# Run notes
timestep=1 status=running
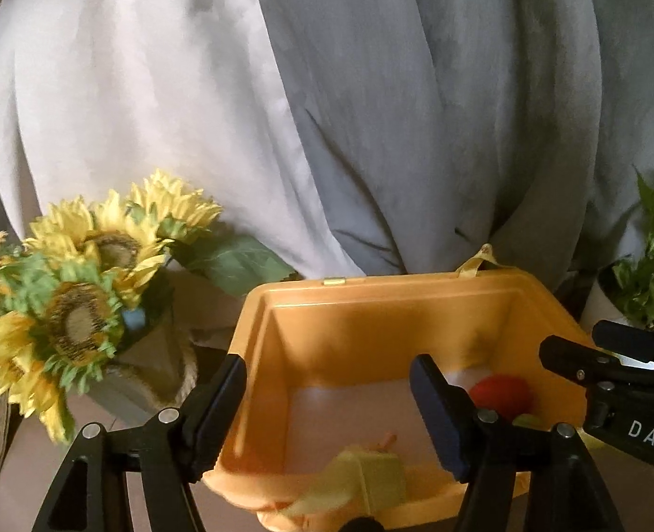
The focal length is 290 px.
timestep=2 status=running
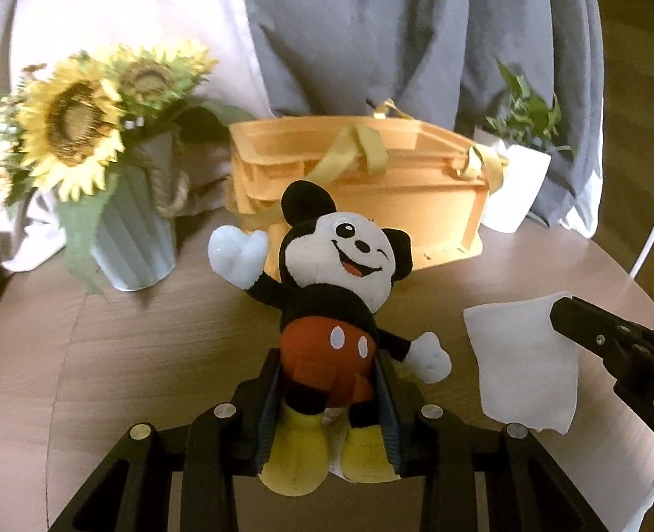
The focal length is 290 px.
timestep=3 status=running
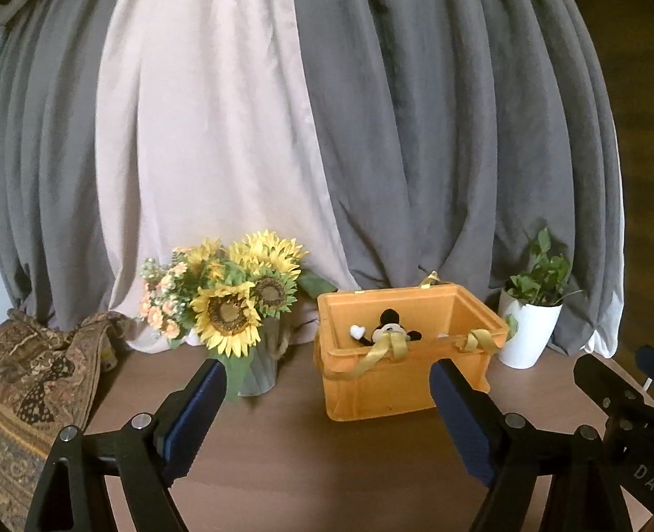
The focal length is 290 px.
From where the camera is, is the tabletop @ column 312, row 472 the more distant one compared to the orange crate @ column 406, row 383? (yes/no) No
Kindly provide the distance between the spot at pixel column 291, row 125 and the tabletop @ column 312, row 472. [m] They're about 0.542 meters apart.
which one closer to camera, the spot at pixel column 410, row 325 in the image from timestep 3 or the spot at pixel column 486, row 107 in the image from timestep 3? The spot at pixel column 486, row 107 in the image from timestep 3 sits closer.
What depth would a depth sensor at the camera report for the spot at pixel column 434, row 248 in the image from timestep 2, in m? It's roughly 0.327 meters from the lens.
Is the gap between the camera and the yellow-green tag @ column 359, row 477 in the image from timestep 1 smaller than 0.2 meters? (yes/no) Yes
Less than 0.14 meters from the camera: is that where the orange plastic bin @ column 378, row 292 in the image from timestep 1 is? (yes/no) No
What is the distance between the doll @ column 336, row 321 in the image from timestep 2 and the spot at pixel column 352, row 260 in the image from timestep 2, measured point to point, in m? 0.033 meters or so.
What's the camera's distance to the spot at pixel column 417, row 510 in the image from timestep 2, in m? I'd estimate 0.132 meters.
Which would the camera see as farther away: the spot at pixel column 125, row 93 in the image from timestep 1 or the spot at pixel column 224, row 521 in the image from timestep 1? Probably the spot at pixel column 125, row 93 in the image from timestep 1.
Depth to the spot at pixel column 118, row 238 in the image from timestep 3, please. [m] The spot at pixel column 118, row 238 in the image from timestep 3 sits about 0.504 meters away.
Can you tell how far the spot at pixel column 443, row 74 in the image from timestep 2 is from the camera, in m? 0.353 meters, roughly.
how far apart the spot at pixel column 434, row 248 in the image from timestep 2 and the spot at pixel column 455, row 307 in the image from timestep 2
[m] The distance is about 0.078 meters.
